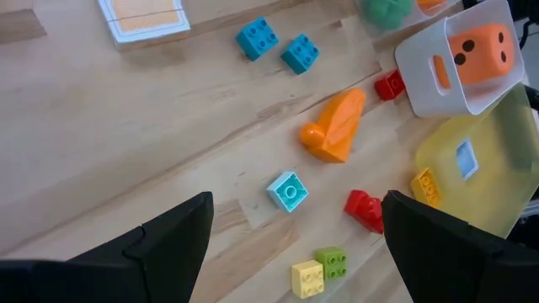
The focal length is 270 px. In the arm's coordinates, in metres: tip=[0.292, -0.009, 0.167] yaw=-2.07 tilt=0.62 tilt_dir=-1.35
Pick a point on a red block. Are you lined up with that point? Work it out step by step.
Red block: pixel (364, 205)
Spot straight below the gripper: (196, 180)
Error right in the image ~ 0.200 m
Error up in the image ~ -0.036 m
Image right, in the arm's axes = (cos(yaw), sin(yaw)) = (cos(-2.07), sin(-2.07)) = (-0.479, -0.878)
Image up, in the arm's axes = (-sin(yaw), cos(yaw)) = (0.878, -0.479)
Move = error right * image right + error up * image up = 0.200 * (-0.479, -0.878) + (-0.036) * (0.878, -0.479) = (-0.127, -0.158) m
Goal = tip + move = (0.292, -0.009) + (-0.127, -0.158) = (0.165, -0.167) m
Distance to move = sqrt((-0.127)**2 + (-0.158)**2) = 0.203 m
Lined up (within 0.02 m)? 0.203 >= 0.02, so no
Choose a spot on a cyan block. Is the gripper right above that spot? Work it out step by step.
Cyan block: pixel (287, 190)
Spot straight below the gripper: (196, 180)
Error right in the image ~ 0.094 m
Error up in the image ~ -0.012 m
Image right, in the arm's axes = (cos(yaw), sin(yaw)) = (cos(-2.07), sin(-2.07)) = (-0.479, -0.878)
Image up, in the arm's axes = (-sin(yaw), cos(yaw)) = (0.878, -0.479)
Move = error right * image right + error up * image up = 0.094 * (-0.479, -0.878) + (-0.012) * (0.878, -0.479) = (-0.056, -0.077) m
Goal = tip + move = (0.292, -0.009) + (-0.056, -0.077) = (0.236, -0.086) m
Distance to move = sqrt((-0.056)**2 + (-0.077)**2) = 0.095 m
Lined up (within 0.02 m)? 0.095 >= 0.02, so no
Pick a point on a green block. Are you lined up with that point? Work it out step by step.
Green block: pixel (330, 256)
Spot straight below the gripper: (196, 180)
Error right in the image ~ 0.151 m
Error up in the image ~ -0.092 m
Image right, in the arm's axes = (cos(yaw), sin(yaw)) = (cos(-2.07), sin(-2.07)) = (-0.479, -0.878)
Image up, in the arm's axes = (-sin(yaw), cos(yaw)) = (0.878, -0.479)
Move = error right * image right + error up * image up = 0.151 * (-0.479, -0.878) + (-0.092) * (0.878, -0.479) = (-0.153, -0.089) m
Goal = tip + move = (0.292, -0.009) + (-0.153, -0.089) = (0.139, -0.098) m
Distance to move = sqrt((-0.153)**2 + (-0.089)**2) = 0.177 m
Lined up (within 0.02 m)? 0.177 >= 0.02, so no
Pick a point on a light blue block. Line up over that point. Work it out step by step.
Light blue block: pixel (300, 55)
Spot straight below the gripper: (196, 180)
Error right in the image ~ 0.111 m
Error up in the image ~ 0.140 m
Image right, in the arm's axes = (cos(yaw), sin(yaw)) = (cos(-2.07), sin(-2.07)) = (-0.479, -0.878)
Image up, in the arm's axes = (-sin(yaw), cos(yaw)) = (0.878, -0.479)
Move = error right * image right + error up * image up = 0.111 * (-0.479, -0.878) + 0.140 * (0.878, -0.479) = (0.070, -0.165) m
Goal = tip + move = (0.292, -0.009) + (0.070, -0.165) = (0.362, -0.174) m
Distance to move = sqrt(0.070**2 + (-0.165)**2) = 0.179 m
Lined up already (within 0.02 m)? 0.179 >= 0.02, so no
